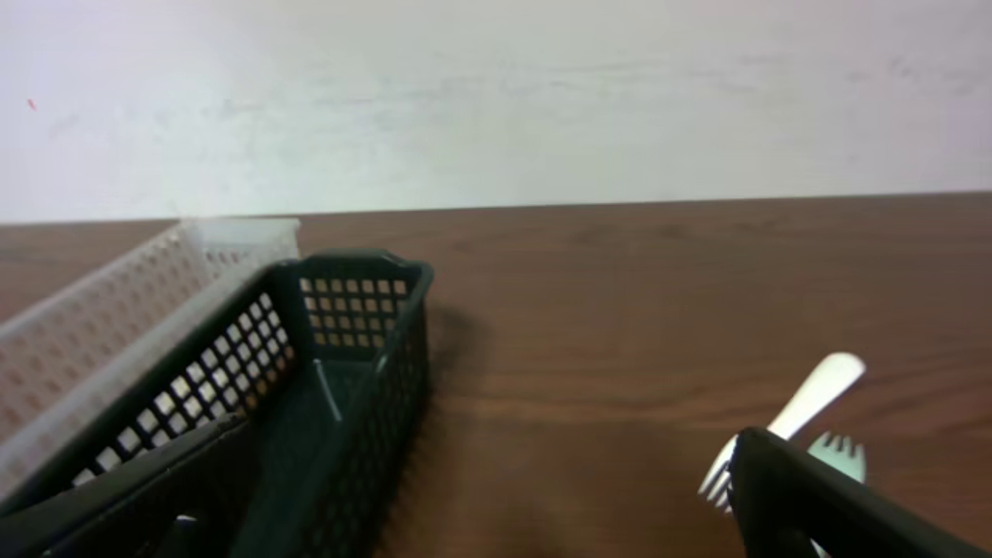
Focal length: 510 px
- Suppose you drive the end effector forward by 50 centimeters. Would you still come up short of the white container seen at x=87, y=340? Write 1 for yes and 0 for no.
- 0
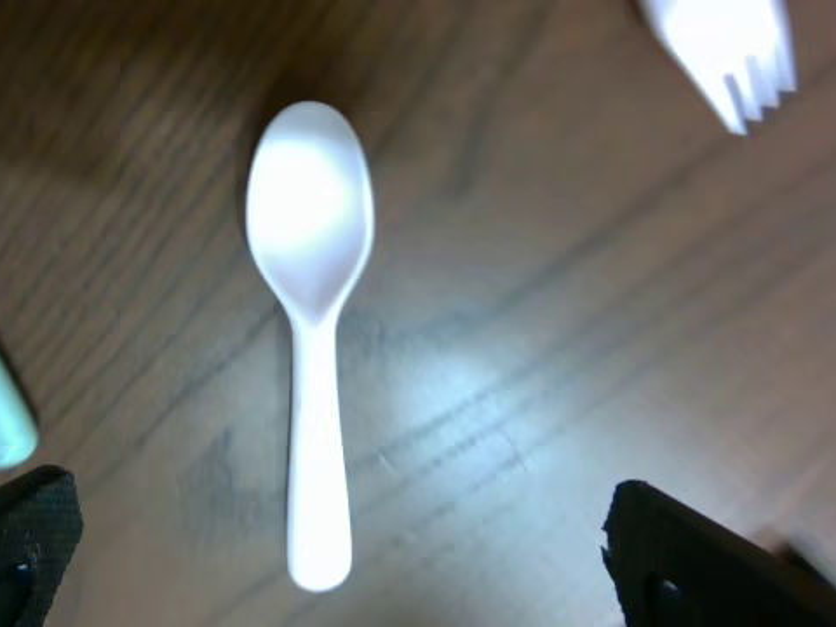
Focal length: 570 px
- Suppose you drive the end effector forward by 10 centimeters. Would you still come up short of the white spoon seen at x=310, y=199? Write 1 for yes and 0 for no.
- 0
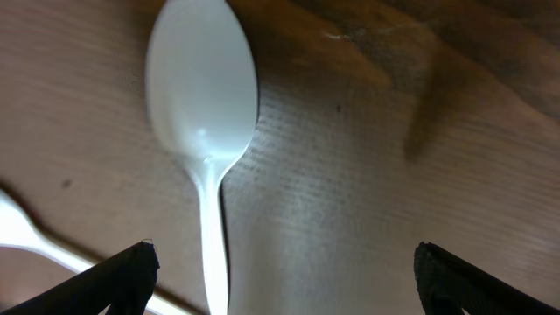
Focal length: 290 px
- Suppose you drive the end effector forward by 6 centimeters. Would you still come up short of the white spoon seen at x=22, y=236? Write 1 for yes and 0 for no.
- 0
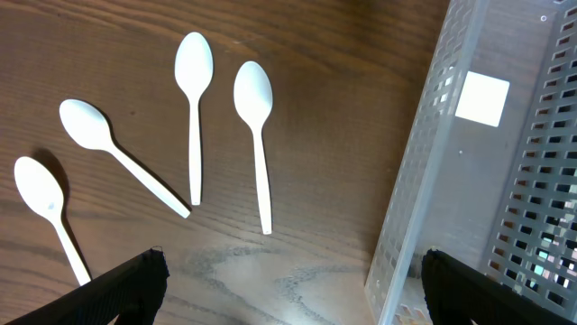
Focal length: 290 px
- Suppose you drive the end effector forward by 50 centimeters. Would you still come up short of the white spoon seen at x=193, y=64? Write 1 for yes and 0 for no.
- 0
